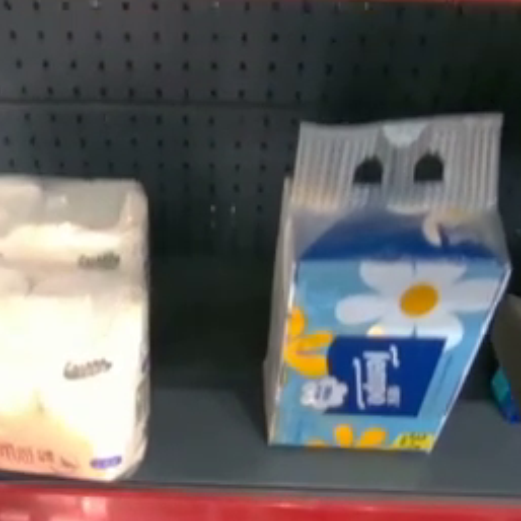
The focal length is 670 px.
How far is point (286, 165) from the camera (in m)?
0.637
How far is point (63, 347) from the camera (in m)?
0.440
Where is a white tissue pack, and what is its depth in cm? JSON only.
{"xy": [49, 264], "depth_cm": 49.6}
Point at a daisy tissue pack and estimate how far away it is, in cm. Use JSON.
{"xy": [392, 274], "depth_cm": 41.4}
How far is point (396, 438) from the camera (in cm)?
53.5
